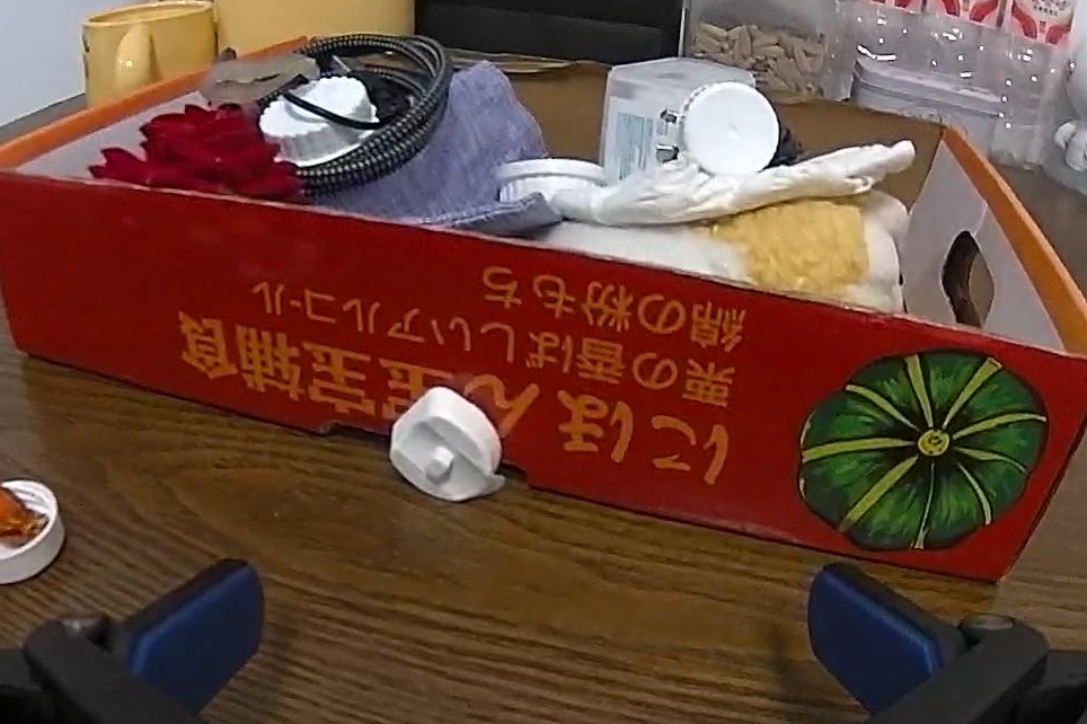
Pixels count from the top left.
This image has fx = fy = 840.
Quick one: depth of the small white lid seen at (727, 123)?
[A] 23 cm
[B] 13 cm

[A]

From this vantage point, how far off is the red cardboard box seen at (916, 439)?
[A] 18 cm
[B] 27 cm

[A]

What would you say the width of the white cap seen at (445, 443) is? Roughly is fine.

3 cm

